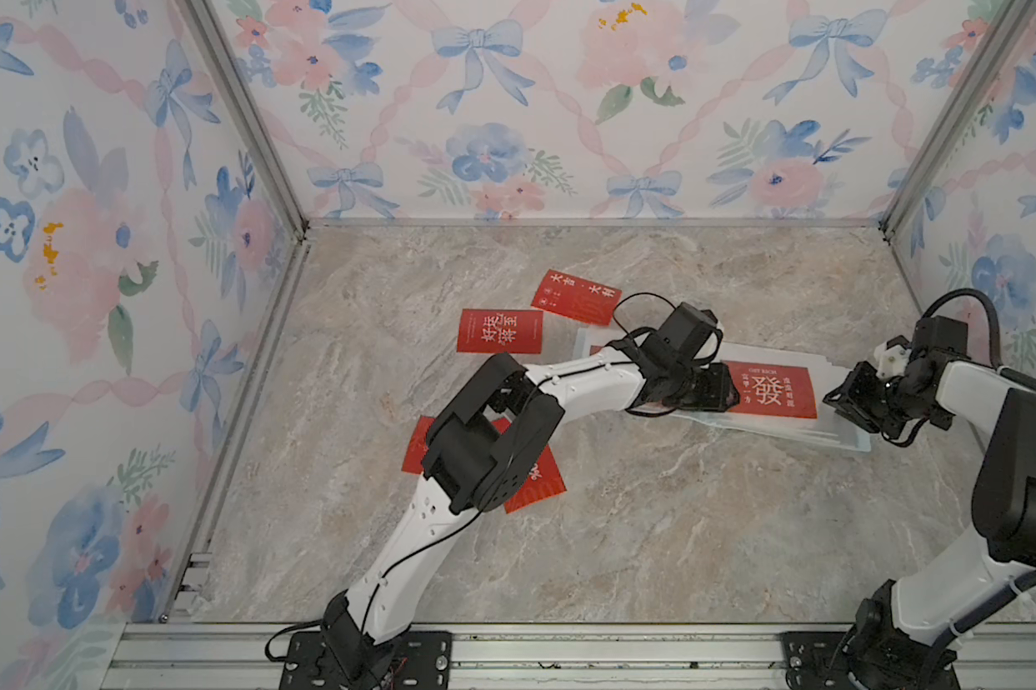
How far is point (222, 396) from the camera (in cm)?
100.6
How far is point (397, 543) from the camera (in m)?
0.625
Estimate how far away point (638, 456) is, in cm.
93.1
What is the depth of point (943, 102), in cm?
105.6
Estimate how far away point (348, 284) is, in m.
1.135
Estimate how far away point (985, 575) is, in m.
0.532
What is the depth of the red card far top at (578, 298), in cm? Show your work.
Edge pixels: (540, 287), (616, 309)
True span ≈ 14.2 cm
Apparent span = √((616 − 540)² + (309 − 287)²) = 79 px
Focal length ≈ 620 px
Depth = focal length × true span ÷ apparent span = 620 × 14.2 ÷ 79 = 111.4 cm
